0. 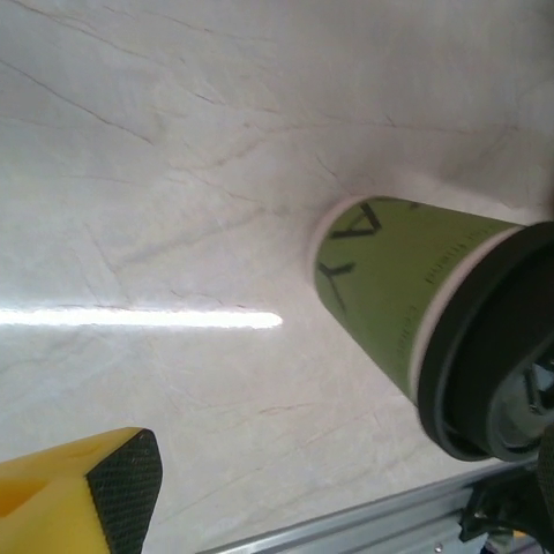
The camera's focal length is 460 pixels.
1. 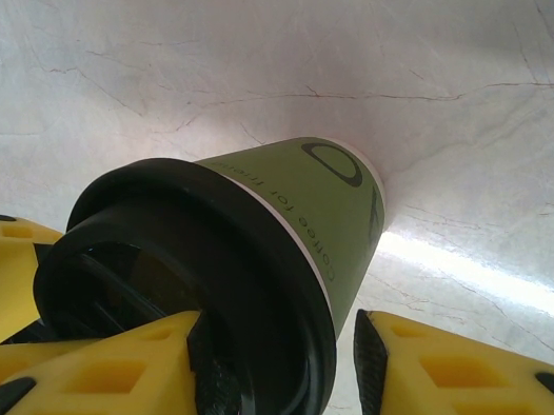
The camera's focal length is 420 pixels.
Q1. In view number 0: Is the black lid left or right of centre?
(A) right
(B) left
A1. (A)

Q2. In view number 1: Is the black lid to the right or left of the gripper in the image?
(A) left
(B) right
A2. (A)

